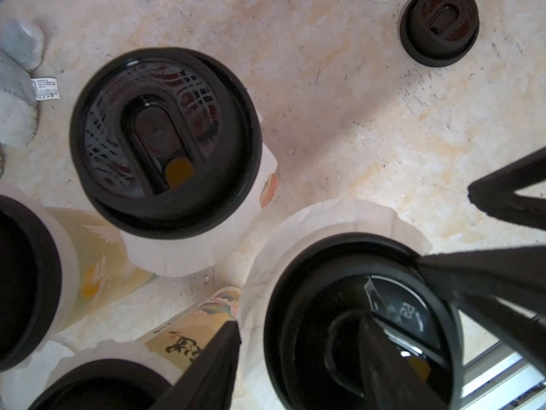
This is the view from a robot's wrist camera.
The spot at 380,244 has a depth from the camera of 3.7 in.
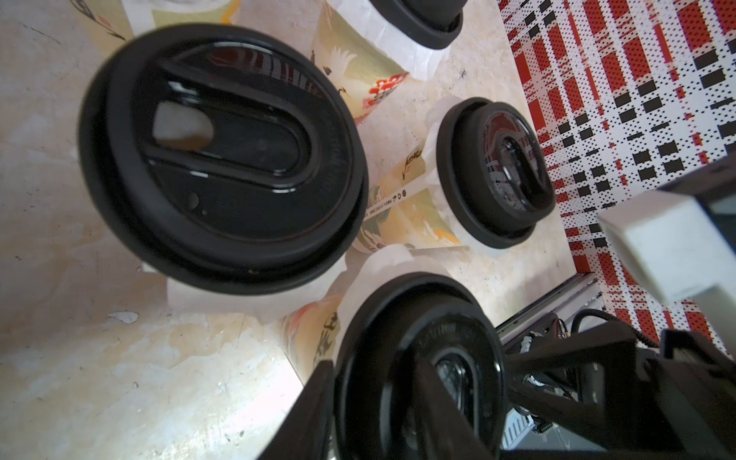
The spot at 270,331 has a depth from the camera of 9.4 in.
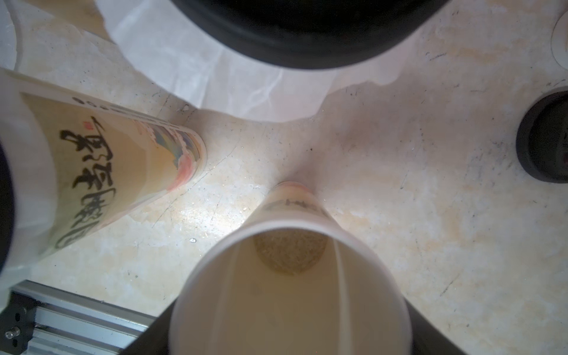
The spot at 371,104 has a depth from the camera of 8.5 in.
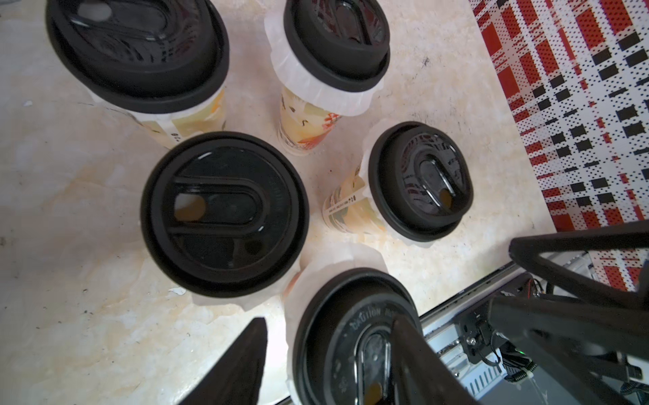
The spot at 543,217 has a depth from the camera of 19.4 in.
